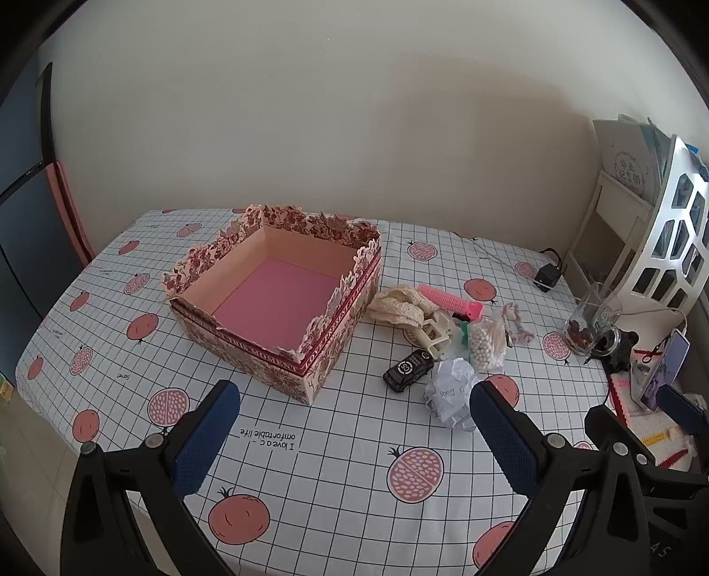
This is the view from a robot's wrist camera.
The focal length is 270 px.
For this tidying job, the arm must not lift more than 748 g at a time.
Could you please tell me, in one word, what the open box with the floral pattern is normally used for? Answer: Storage
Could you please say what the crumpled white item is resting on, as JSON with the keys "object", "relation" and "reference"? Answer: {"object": "crumpled white item", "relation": "on", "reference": "tablecloth"}
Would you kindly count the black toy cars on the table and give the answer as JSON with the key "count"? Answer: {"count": 1}
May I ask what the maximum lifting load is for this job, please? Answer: 748 g at a time
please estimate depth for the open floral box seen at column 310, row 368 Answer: 10.1 in
